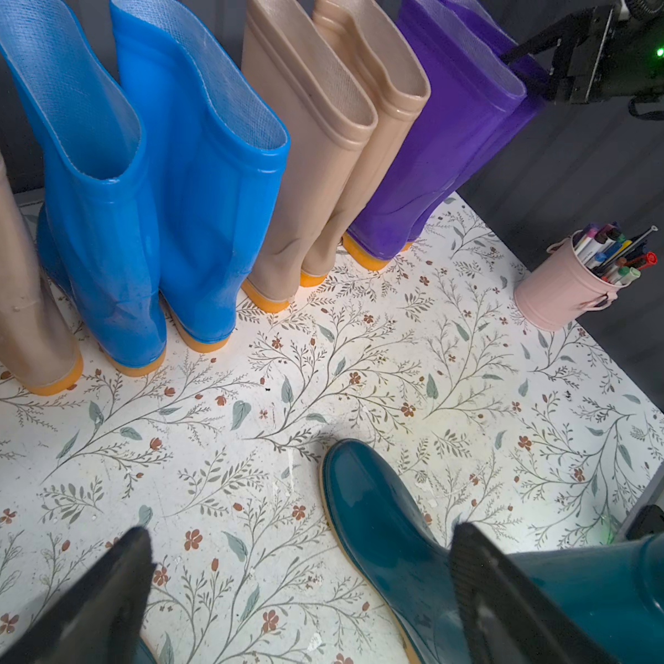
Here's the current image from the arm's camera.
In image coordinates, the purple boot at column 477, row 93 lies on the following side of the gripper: right.
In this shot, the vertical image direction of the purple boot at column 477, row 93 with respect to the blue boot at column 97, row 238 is up.
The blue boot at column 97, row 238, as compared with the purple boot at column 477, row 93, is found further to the left in the image.
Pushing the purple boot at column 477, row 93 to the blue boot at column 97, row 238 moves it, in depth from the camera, closer
